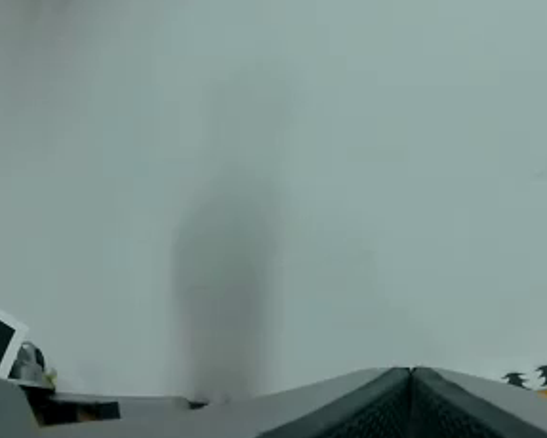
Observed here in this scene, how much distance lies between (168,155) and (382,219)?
1.868 ft

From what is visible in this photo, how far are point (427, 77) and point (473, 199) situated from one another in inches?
9.88

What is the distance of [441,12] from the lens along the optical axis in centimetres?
44.1

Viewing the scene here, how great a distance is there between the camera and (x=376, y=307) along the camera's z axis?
1.664 feet

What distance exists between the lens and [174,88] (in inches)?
31.30

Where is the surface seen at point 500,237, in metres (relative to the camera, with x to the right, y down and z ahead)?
(0.379, 0.030, 0.386)

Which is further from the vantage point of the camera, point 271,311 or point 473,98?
point 271,311

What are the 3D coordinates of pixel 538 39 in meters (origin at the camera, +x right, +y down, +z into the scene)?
(0.456, -0.372, 0.339)

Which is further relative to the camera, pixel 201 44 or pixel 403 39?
pixel 201 44

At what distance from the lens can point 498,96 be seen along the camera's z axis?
387mm

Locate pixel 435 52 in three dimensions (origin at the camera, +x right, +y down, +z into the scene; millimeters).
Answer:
(276, -330, 448)

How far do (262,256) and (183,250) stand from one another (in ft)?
0.745

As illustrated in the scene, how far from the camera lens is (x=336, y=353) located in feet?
1.802

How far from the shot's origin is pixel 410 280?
473 mm

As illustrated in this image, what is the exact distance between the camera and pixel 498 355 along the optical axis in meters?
0.382

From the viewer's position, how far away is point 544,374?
0.314 metres

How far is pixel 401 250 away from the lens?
48.3 centimetres

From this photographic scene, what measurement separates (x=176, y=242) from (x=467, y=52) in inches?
30.54

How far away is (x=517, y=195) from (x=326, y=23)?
1.749ft

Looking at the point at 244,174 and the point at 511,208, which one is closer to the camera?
the point at 511,208

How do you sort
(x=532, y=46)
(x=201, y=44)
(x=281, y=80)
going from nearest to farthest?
(x=532, y=46), (x=281, y=80), (x=201, y=44)

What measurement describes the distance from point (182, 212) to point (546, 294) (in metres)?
0.816

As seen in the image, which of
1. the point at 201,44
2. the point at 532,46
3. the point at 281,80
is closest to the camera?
the point at 532,46
